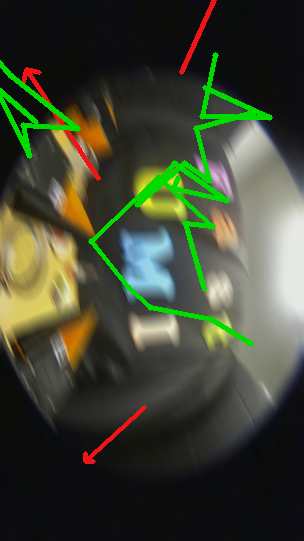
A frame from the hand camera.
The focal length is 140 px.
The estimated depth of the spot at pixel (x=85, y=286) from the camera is 0.735 m.
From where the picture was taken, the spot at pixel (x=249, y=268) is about 0.915 m away.
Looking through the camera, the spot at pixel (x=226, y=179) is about 0.774 m away.
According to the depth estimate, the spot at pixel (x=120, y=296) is 0.745 m from the camera.
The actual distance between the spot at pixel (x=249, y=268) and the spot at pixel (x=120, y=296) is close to 1.258 m.
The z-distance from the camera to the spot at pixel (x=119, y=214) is 0.733 m.
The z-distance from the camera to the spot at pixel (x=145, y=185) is 0.708 m.
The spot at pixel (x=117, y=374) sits 0.709 m from the camera.
